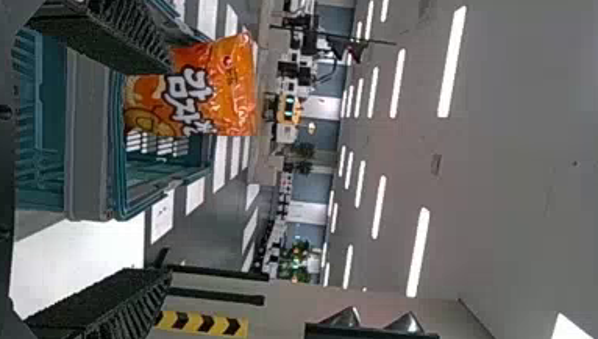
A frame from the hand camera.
Please report the distance between the lens and the spot at [258, 196]. In cm, please.
=> 865
Compute the depth of the spot at [536, 172] in camera coordinates. In cm, please.
=> 238
How far into the scene is the spot at [231, 114], counting from the camera? In cm, please.
=> 49
Q: distance between the spot at [495, 311] and the spot at [594, 142]? In cm, please.
=> 146
